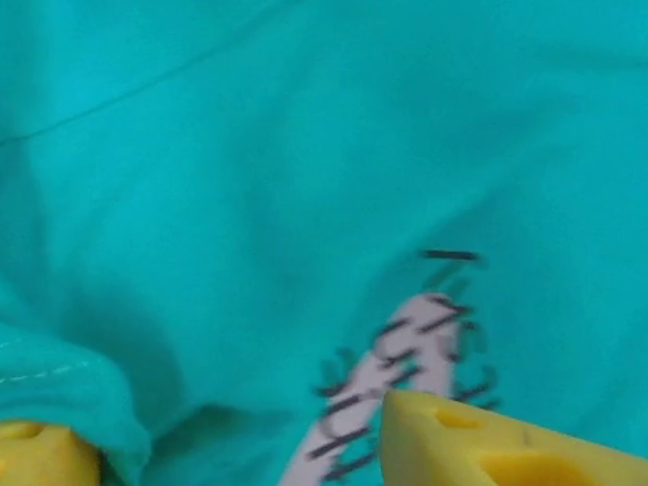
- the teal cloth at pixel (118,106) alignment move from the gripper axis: left 27 millimetres, then up 31 millimetres
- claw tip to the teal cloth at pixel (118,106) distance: 76 millimetres
